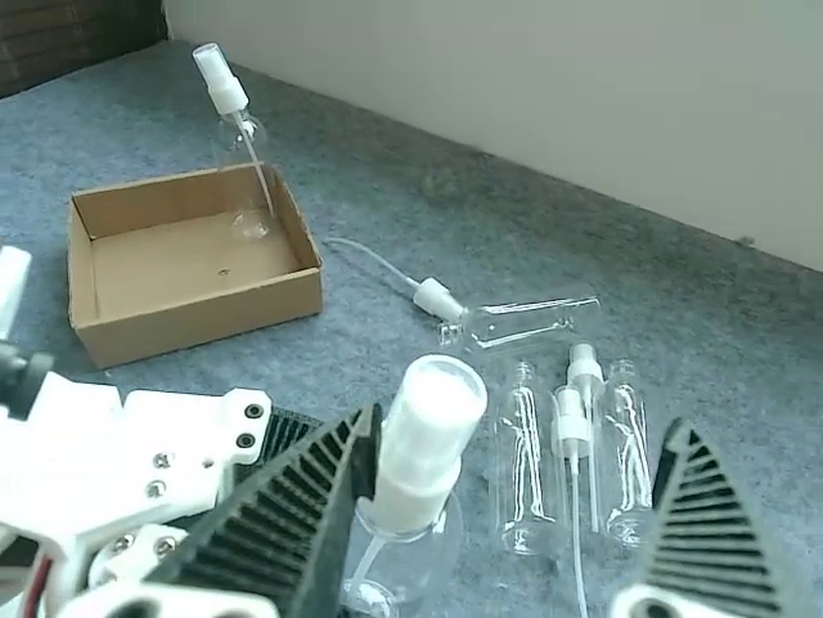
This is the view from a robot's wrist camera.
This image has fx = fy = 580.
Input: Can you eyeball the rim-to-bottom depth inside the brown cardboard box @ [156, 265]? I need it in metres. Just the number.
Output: 0.041
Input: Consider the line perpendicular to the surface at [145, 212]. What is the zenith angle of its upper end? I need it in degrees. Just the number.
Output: 89
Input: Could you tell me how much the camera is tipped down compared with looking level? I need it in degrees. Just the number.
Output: 46
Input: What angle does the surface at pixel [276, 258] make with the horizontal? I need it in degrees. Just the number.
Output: 0
